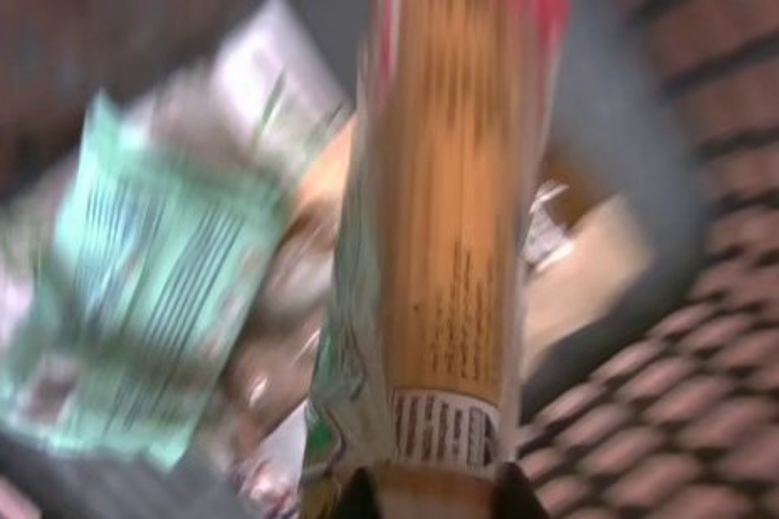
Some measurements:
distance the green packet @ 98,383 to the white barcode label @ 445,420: 20 cm.
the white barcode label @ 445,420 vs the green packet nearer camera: The white barcode label.
